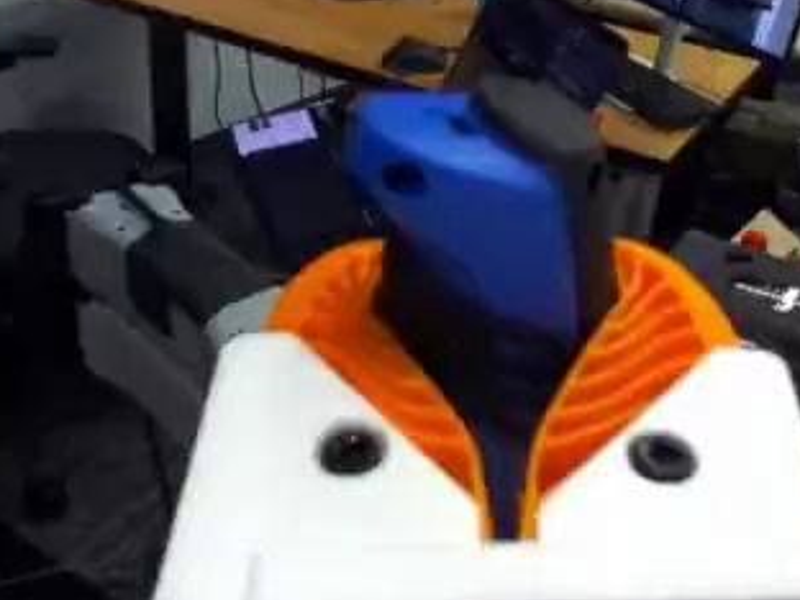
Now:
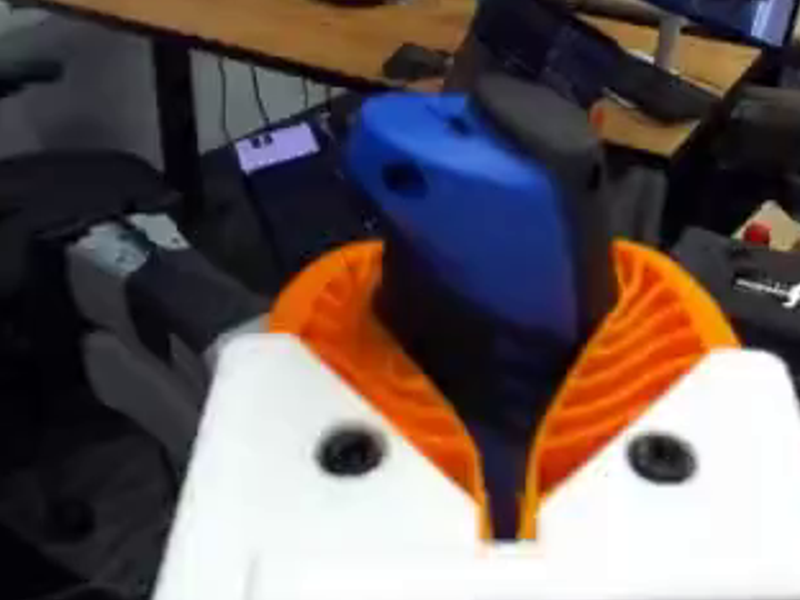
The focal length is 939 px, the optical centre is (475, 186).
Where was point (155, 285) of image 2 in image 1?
[156, 255]
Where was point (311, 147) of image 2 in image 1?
[309, 133]
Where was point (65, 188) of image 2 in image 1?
[55, 165]
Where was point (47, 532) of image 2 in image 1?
[21, 512]
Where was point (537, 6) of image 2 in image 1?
[546, 2]
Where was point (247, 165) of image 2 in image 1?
[244, 147]
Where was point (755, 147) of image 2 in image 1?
[748, 158]
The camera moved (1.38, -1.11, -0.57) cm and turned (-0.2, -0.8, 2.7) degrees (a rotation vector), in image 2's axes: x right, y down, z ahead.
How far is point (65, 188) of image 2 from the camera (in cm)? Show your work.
Same point in image 1: (55, 165)
Lens distortion: small
With the camera's turn undone = (55, 165) rotated by (0.2, 0.8, -2.7) degrees = (70, 181)
Shift in y = 181 - 188 = -7 px, too small to triangulate
Depth: about 189.2 cm
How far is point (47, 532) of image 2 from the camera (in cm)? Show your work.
Same point in image 1: (21, 512)
Lens distortion: small
With the camera's turn undone = (21, 512) rotated by (0.2, 0.8, -2.7) degrees = (53, 527)
Shift in x = 53 - 47 = 6 px, too small to triangulate
Depth: about 175.7 cm
